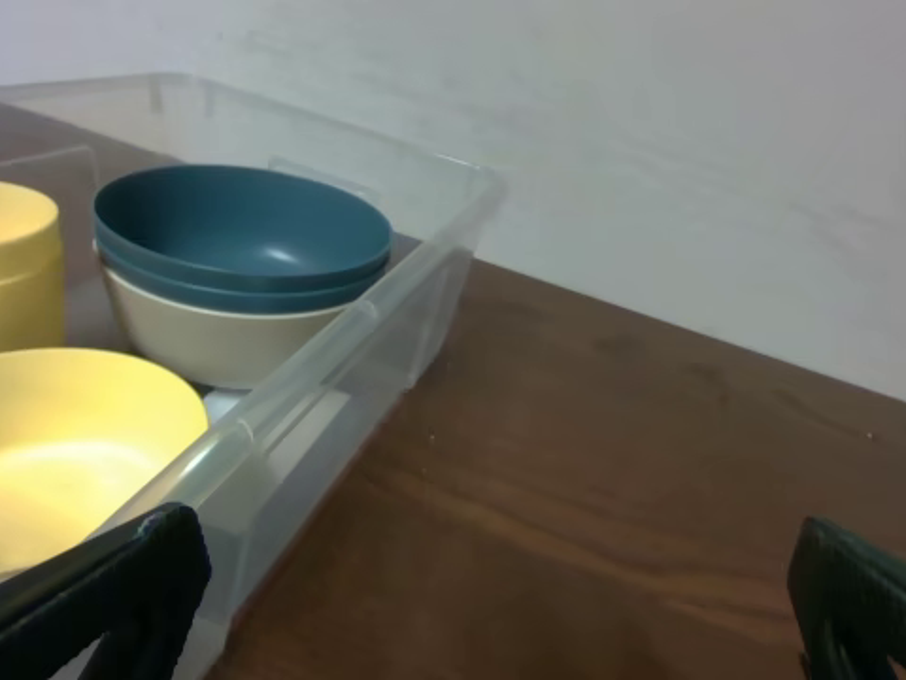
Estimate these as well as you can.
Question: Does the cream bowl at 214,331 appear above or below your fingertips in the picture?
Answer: above

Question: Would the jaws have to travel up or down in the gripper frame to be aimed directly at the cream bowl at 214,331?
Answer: down

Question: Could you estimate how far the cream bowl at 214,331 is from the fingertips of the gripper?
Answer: about 0.262m

